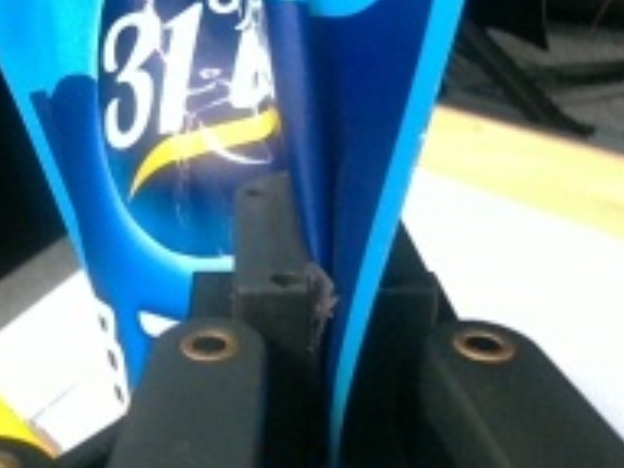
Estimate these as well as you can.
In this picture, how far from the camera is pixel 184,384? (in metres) 0.066
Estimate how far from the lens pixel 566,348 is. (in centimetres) 31.5
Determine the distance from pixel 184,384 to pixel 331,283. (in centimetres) 2.5
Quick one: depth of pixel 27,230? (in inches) 48.5
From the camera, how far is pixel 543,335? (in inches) 12.7
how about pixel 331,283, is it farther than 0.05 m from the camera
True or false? true
